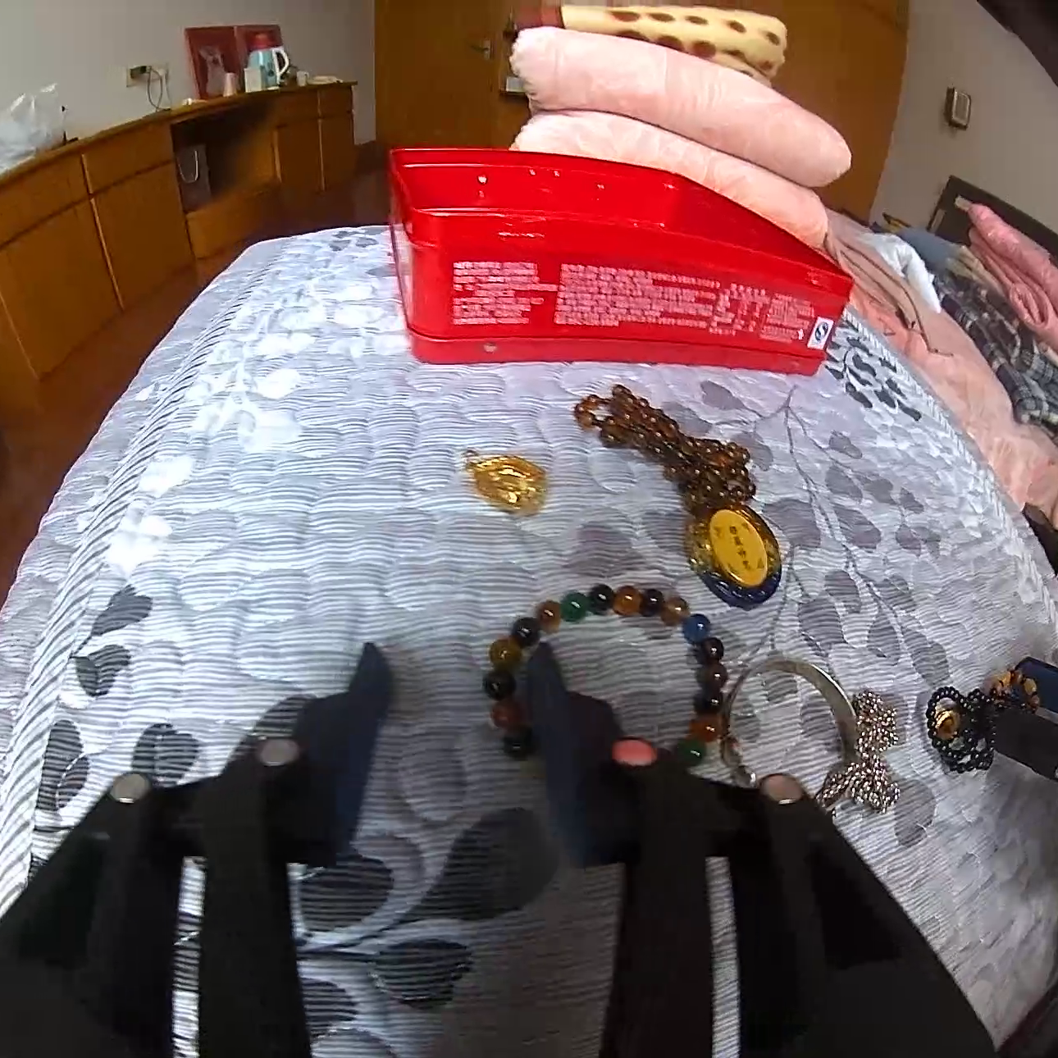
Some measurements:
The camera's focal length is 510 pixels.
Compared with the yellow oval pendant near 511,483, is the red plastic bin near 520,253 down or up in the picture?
up

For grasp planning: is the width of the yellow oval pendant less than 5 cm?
Yes

